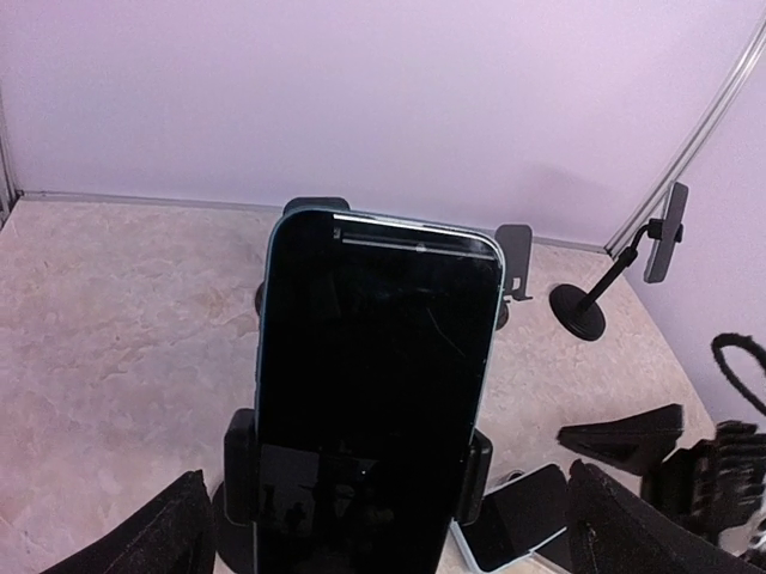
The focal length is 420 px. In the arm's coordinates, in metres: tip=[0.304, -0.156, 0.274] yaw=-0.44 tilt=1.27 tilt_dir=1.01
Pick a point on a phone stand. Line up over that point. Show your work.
Phone stand: pixel (235, 501)
Where the gripper would land: (342, 532)
Offset right in the image ≈ -0.037 m
Offset up in the image ≈ 0.005 m
Image right, in the arm's axes = (cos(yaw), sin(yaw)) = (cos(-0.44), sin(-0.44)) = (0.905, -0.426)
Image up, in the arm's axes = (-sin(yaw), cos(yaw)) = (0.426, 0.905)
Move = offset right * image right + offset up * image up = -0.037 * (0.905, -0.426) + 0.005 * (0.426, 0.905) = (-0.031, 0.020) m
Goal = tip + move = (0.304, -0.156) + (-0.031, 0.020) = (0.273, -0.136) m
Length of the move = sqrt((-0.031)^2 + 0.020^2) = 0.037 m
Lined up before moving (within 0.02 m)? 0.037 >= 0.02, so no
